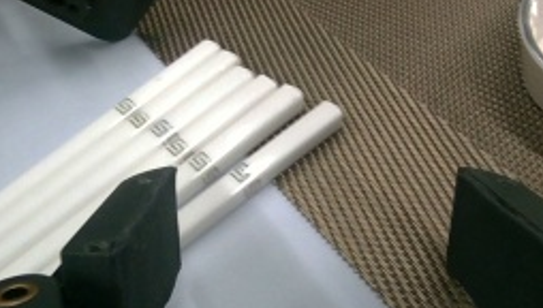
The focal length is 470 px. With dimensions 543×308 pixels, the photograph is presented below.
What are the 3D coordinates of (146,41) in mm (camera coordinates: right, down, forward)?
(-42, -37, 157)

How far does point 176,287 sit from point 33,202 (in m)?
0.04

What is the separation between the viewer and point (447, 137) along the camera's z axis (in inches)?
5.03

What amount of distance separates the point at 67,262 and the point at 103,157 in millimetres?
63

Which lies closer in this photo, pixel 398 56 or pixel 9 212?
pixel 9 212

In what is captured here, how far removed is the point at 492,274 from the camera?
77 mm

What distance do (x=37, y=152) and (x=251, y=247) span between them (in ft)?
0.23

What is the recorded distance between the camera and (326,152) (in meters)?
0.13

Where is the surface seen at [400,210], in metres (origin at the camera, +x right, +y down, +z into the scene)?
(0.033, 0.014, 0.116)

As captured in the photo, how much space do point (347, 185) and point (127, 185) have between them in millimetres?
58

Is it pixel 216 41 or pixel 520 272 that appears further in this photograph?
pixel 216 41

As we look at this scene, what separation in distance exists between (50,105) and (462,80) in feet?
0.41

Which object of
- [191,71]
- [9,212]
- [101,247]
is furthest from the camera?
[191,71]

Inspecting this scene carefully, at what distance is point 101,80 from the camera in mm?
148

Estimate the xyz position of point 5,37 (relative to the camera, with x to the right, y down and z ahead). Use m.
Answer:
(-0.092, -0.040, 0.162)

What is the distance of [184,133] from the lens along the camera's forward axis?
0.411ft

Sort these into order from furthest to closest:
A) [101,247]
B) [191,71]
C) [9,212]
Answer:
[191,71] > [9,212] > [101,247]

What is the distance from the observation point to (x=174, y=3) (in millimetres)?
168

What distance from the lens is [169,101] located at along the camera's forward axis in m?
0.13

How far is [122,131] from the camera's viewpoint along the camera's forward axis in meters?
0.13

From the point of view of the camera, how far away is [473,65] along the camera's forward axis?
0.14 metres

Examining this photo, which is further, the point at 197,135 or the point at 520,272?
the point at 197,135

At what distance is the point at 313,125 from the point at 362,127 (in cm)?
1.5
